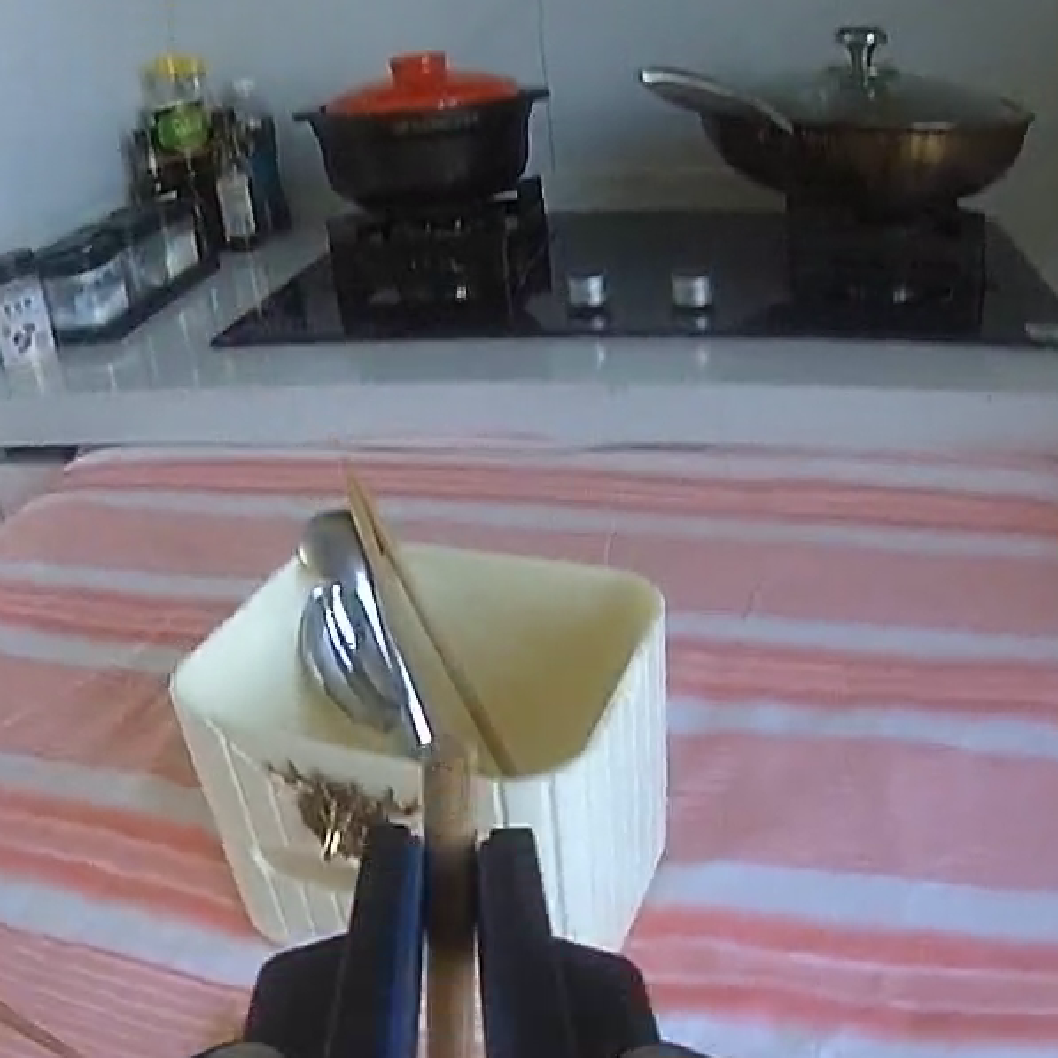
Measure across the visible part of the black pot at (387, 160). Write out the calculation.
True size ≈ 19.6 cm
Edge pixels: (325, 162), (526, 143)
Size in pixels = sqrt((526 - 325)^2 + (162 - 143)^2) = 202 px
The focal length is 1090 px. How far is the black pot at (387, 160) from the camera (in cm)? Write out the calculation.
Depth = focal length * true size / size in pixels = 1090 * 19.6 / 202 = 105.8 cm
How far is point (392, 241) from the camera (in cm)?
103.5
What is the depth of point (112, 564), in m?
0.738
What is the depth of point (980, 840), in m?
0.422
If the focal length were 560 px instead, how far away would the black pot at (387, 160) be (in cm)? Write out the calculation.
Depth = focal length * true size / size in pixels = 560 * 19.6 / 202 = 54.3 cm
